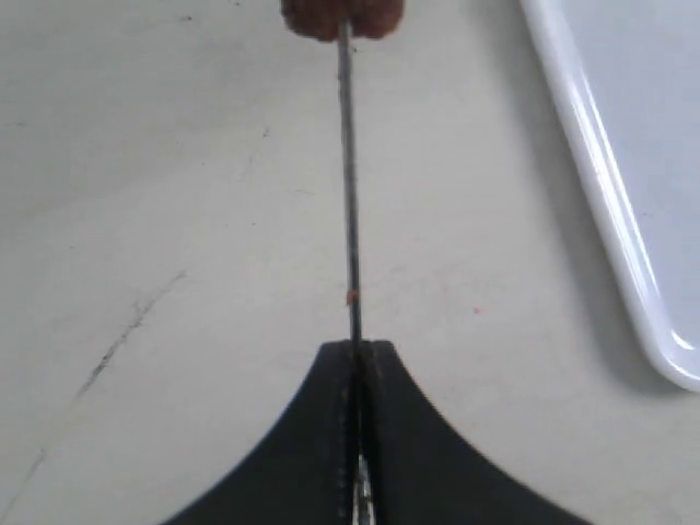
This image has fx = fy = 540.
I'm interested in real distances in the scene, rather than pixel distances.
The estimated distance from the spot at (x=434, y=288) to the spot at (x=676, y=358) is 4.1 inches.
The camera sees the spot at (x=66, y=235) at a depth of 9.1 inches.
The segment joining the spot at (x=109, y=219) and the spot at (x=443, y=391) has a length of 6.3 inches.
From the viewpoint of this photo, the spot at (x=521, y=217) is 9.2 inches away.
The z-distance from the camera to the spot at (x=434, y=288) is 9.1 inches.
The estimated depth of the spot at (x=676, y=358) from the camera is 8.9 inches.
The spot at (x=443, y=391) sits 9.0 inches from the camera.
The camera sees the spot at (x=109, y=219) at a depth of 9.1 inches.
